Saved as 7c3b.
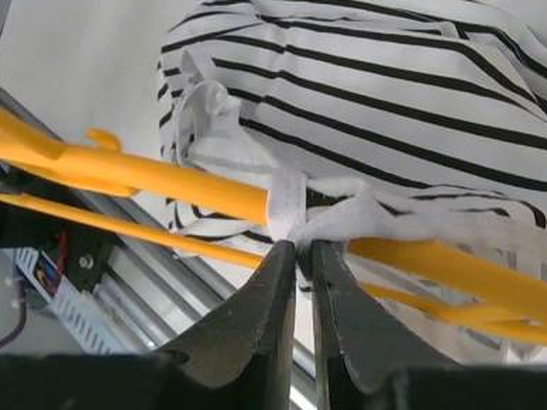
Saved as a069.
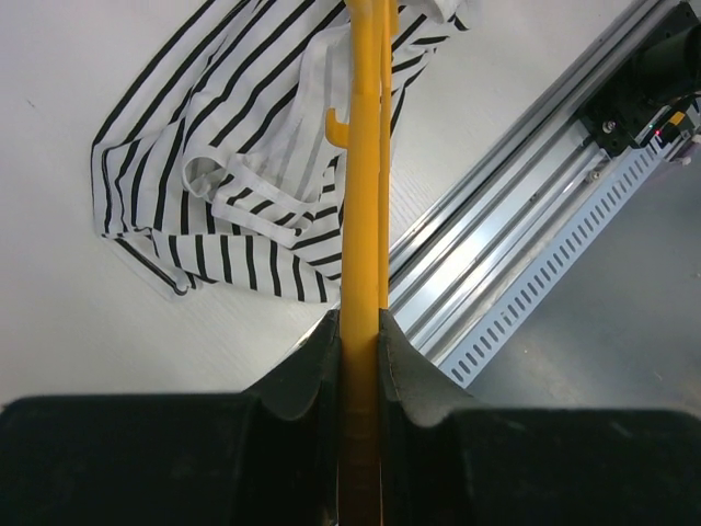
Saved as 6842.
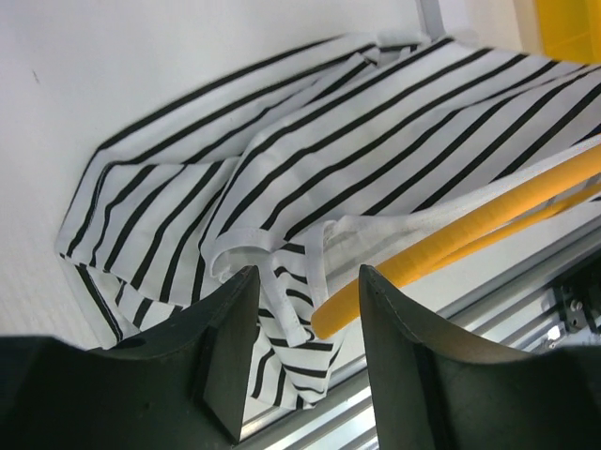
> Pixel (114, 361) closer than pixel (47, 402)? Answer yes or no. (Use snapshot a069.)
no
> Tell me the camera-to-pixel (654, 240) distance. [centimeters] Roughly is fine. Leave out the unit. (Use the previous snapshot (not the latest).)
49
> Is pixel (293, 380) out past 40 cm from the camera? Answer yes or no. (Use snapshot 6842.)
no
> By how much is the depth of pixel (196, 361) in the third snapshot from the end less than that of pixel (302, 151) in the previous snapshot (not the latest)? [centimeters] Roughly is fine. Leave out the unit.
24
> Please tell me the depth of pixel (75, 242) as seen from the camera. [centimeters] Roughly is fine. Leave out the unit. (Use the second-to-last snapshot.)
33
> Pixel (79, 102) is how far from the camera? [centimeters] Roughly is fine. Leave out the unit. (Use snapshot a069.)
32
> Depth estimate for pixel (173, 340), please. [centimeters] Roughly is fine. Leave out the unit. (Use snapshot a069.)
35
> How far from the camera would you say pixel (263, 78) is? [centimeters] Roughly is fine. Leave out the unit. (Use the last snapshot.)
27
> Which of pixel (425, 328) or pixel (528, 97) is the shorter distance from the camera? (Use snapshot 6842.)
pixel (425, 328)
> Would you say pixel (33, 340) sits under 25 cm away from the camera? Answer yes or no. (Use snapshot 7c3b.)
no
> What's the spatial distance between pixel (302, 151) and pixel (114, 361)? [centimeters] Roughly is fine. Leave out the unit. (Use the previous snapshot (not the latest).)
22
